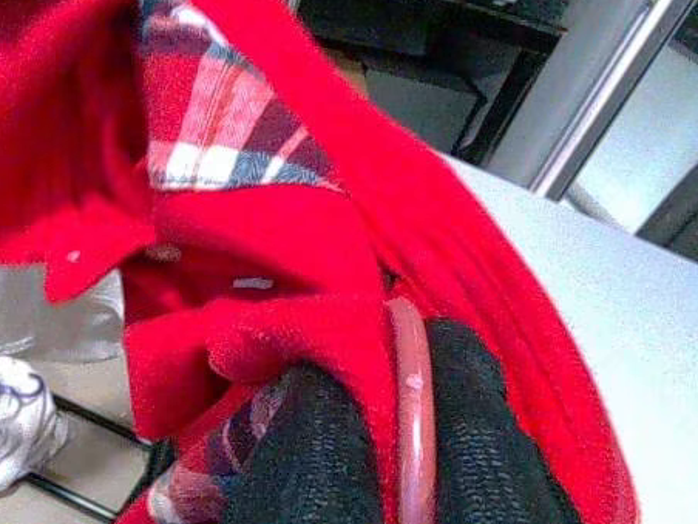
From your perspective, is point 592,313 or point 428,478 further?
point 592,313

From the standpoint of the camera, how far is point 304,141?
0.12m

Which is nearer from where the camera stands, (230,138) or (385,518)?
(385,518)

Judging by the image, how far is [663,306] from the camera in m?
0.53

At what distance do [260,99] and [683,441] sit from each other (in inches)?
14.88

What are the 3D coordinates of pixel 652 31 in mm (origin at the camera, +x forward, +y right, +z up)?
(1658, 790, 599)

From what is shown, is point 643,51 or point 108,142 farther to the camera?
point 643,51

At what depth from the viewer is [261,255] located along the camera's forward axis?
0.11 m

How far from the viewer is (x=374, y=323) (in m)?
0.08

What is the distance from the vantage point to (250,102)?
0.13 m

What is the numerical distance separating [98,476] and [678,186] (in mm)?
1289

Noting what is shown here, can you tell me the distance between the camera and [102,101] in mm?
183

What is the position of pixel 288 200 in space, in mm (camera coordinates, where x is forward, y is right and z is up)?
(116, -12, 12)

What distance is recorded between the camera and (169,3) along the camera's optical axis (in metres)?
0.16

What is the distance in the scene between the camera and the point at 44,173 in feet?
0.61

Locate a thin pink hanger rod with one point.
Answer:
[411, 441]

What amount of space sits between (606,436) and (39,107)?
0.17 m

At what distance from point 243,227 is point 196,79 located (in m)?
0.04
